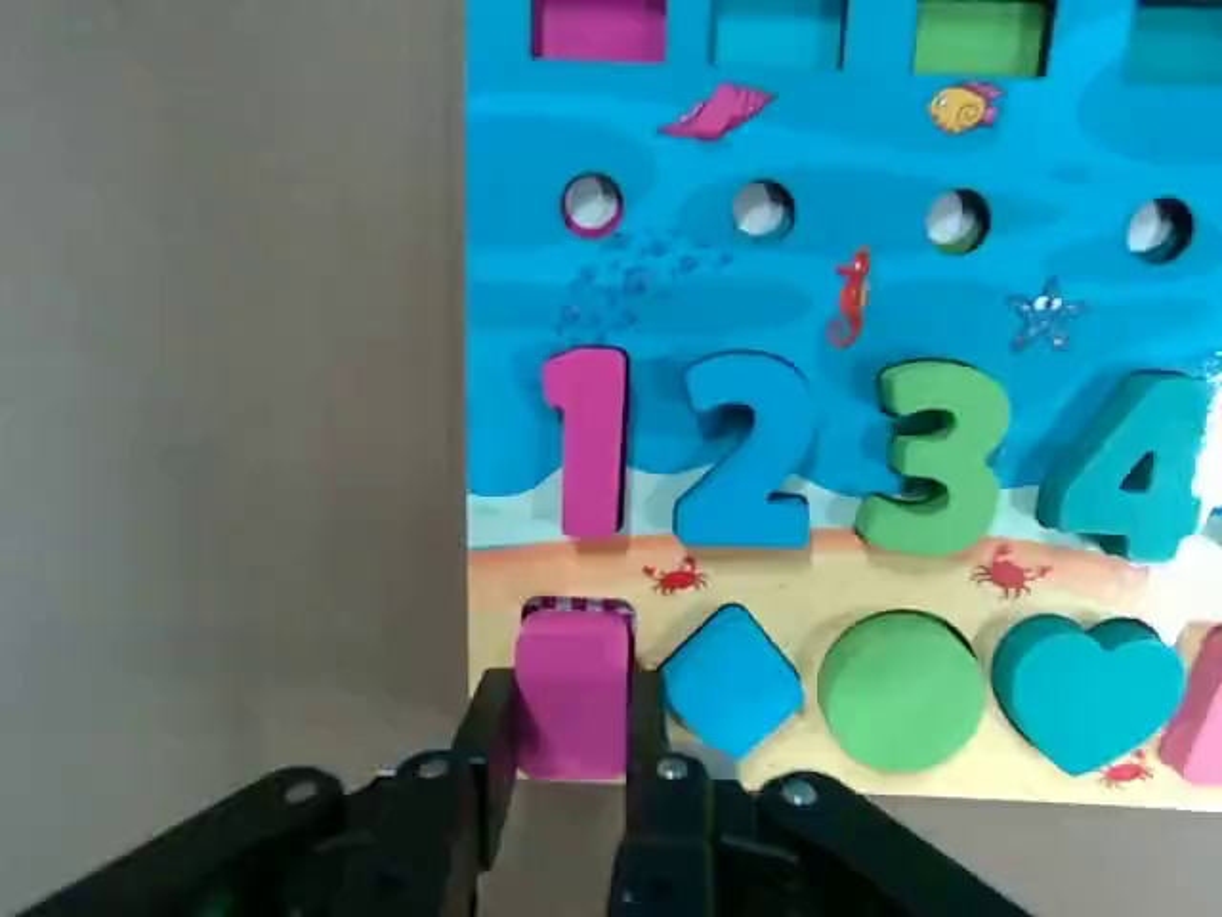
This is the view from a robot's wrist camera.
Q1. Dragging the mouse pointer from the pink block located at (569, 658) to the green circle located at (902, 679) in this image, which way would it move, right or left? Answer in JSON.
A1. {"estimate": "right"}

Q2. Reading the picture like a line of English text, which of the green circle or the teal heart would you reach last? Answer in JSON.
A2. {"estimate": "the teal heart"}

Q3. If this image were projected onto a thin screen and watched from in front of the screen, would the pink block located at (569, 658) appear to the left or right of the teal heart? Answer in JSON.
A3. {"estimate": "left"}

